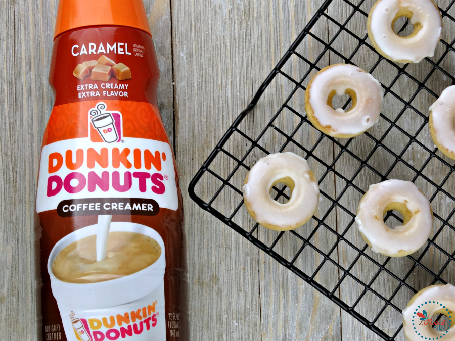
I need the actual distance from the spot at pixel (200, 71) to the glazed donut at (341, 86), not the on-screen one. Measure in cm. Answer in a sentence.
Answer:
The straight-line distance between the spot at pixel (200, 71) and the glazed donut at (341, 86) is 10.2 cm.
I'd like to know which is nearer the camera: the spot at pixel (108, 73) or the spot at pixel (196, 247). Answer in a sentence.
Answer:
Checking the spot at pixel (108, 73) against the spot at pixel (196, 247), the one with less depth is the spot at pixel (108, 73).
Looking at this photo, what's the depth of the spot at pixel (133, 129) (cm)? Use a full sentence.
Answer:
The camera's distance to the spot at pixel (133, 129) comes out to 39.0 cm.
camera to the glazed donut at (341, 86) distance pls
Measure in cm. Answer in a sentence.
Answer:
Relative to the camera, the glazed donut at (341, 86) sits at a depth of 42.4 cm.
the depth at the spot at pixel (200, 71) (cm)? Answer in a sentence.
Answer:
In camera coordinates, the spot at pixel (200, 71) has a depth of 46.3 cm.
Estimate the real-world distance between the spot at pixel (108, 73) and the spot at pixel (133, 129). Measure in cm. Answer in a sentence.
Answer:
A string stretched from the spot at pixel (108, 73) to the spot at pixel (133, 129) would measure 3.6 cm.
